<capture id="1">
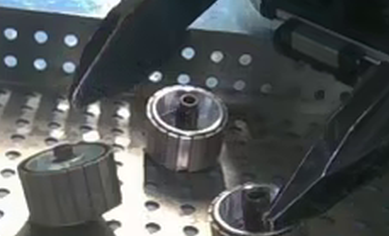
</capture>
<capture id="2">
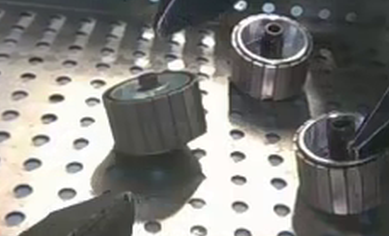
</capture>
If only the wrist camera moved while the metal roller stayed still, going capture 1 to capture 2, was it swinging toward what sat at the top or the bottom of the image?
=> the bottom
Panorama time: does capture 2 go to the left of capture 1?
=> yes
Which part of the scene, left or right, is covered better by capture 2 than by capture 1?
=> left
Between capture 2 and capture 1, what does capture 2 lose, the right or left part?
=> right
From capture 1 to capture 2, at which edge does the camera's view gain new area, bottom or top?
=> bottom
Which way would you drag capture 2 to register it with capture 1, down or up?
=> down
